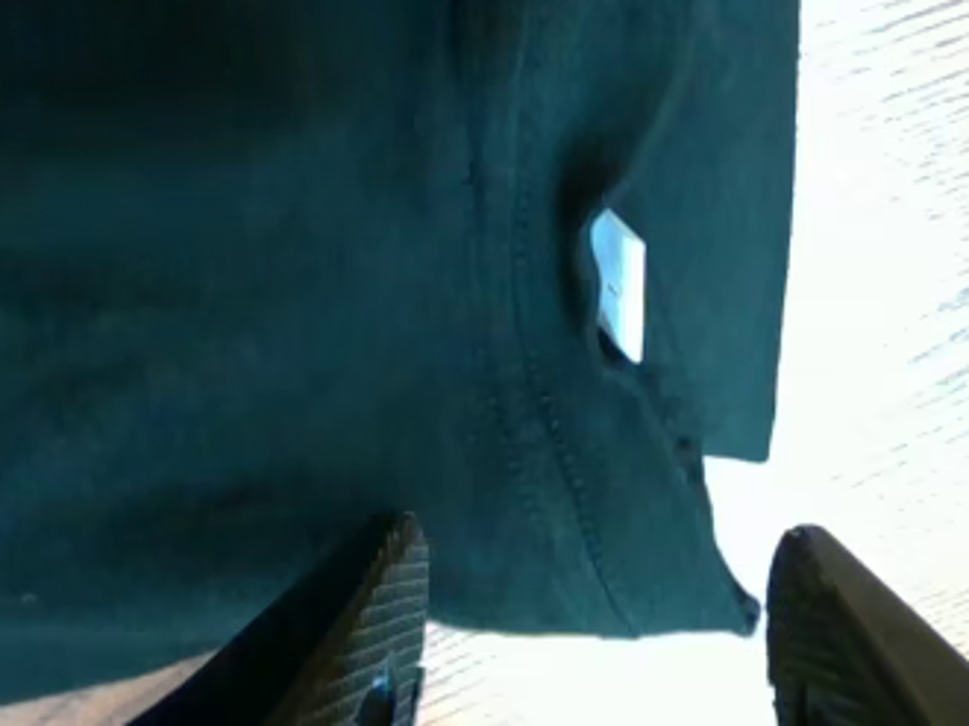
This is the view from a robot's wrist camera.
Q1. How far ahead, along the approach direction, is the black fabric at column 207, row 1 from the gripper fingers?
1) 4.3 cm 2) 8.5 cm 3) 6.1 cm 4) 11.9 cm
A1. 2

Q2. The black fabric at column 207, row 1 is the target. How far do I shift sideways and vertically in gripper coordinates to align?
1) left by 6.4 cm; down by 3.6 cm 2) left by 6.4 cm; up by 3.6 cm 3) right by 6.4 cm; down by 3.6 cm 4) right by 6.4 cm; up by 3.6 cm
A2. 2

